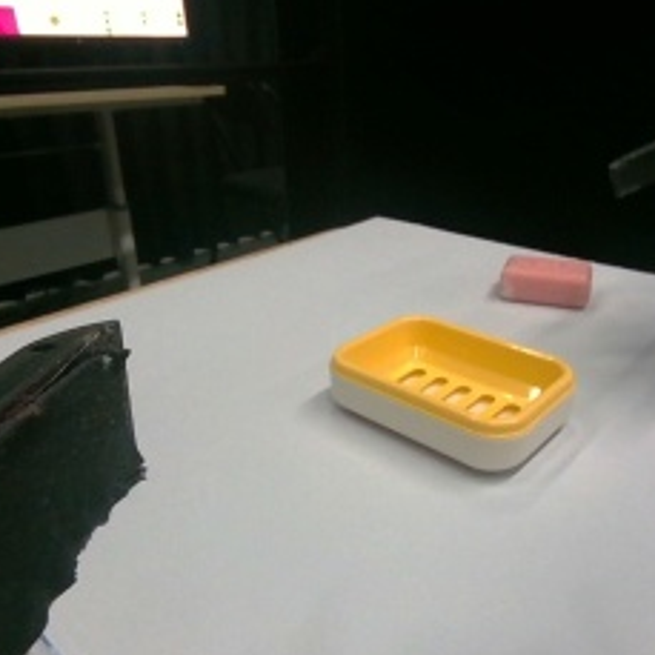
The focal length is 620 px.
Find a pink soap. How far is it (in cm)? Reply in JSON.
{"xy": [539, 278], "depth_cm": 53.3}
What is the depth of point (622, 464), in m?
0.33
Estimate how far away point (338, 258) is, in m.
0.67
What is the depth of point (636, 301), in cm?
55.3
